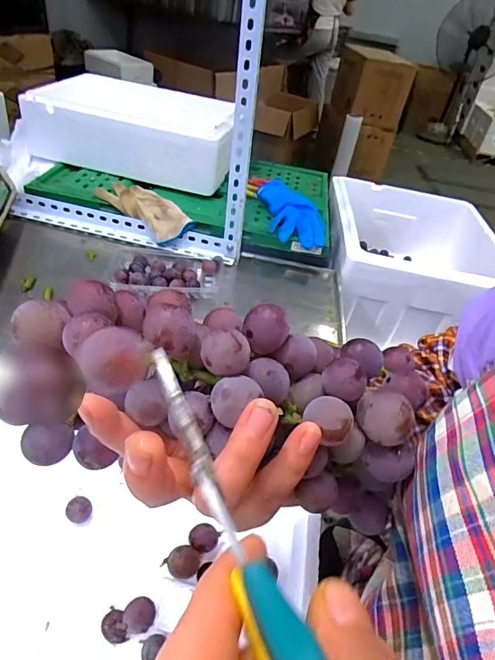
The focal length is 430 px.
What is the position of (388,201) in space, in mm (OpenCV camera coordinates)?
(356, -325, 1093)

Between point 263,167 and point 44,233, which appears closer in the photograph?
point 44,233

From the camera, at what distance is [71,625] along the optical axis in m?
0.337

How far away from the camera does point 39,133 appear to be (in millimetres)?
878

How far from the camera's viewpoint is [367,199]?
1093 mm

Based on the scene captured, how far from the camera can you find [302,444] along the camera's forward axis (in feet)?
0.652

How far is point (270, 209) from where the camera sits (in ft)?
2.791

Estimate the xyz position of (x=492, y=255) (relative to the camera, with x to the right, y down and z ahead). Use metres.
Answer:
(0.625, -0.190, 1.104)

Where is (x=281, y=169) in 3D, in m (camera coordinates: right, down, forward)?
(0.081, -0.389, 1.051)

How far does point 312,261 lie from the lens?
0.816m

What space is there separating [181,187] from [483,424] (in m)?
0.786

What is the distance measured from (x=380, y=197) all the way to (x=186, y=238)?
558 mm

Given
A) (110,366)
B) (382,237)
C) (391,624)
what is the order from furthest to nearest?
(382,237), (391,624), (110,366)

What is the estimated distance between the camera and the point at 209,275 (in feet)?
2.454

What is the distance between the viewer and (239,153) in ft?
2.308

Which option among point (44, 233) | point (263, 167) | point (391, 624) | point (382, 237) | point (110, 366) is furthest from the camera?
point (382, 237)

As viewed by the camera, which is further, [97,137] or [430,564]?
[97,137]

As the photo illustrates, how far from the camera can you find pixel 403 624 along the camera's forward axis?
217 millimetres

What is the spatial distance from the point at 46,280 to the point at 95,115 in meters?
0.359

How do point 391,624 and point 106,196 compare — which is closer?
point 391,624

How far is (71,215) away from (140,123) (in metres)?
0.215

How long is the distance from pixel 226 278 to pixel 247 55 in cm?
33.3

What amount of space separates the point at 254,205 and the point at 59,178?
1.302 ft
